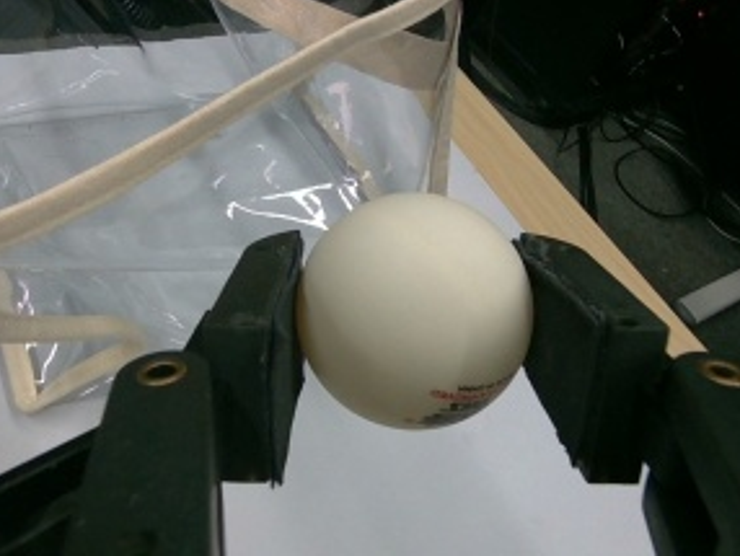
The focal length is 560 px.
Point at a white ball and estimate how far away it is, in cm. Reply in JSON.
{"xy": [415, 293], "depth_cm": 8.3}
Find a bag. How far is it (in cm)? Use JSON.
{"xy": [76, 135], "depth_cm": 37.8}
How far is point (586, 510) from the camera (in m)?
0.313
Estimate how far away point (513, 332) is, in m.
0.087
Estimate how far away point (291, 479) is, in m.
0.284
